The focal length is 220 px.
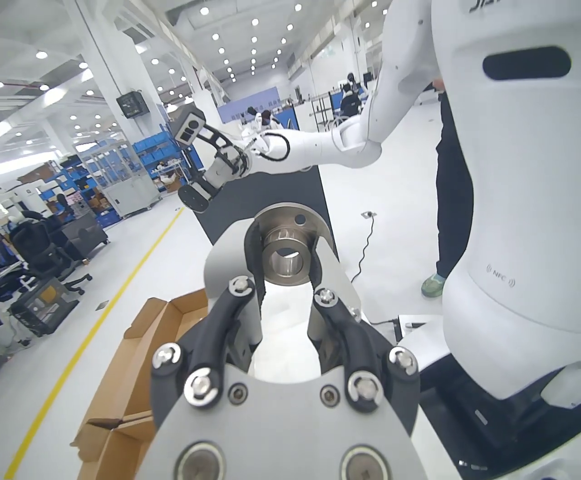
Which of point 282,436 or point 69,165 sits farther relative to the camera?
point 69,165

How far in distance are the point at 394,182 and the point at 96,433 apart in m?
3.051

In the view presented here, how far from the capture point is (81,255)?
3.447m

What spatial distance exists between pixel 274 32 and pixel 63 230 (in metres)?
7.070

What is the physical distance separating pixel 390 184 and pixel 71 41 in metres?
7.349

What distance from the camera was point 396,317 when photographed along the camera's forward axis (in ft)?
3.932

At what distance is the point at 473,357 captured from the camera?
31.6 cm

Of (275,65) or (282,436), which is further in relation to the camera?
(275,65)

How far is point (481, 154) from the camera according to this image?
23.1 centimetres

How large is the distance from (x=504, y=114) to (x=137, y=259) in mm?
3644

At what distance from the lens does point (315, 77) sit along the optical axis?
635.2 centimetres

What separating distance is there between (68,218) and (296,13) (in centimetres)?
740.0

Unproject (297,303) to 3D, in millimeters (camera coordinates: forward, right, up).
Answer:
(566, 37, -156)

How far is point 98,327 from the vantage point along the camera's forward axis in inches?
76.56

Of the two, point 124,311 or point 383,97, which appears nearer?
point 383,97

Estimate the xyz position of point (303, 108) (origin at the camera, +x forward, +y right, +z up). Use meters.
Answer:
(6.319, 0.604, 3.985)

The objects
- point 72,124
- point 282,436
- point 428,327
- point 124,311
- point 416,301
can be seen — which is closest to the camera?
point 282,436

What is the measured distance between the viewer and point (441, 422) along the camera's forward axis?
2.097 feet

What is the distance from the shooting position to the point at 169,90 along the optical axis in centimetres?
624.8

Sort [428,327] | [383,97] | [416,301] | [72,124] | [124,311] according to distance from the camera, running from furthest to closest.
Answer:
[72,124], [124,311], [416,301], [428,327], [383,97]

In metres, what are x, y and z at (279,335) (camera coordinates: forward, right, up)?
(0.502, -0.009, -0.214)

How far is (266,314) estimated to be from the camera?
568mm

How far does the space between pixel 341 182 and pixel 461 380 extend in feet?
9.145
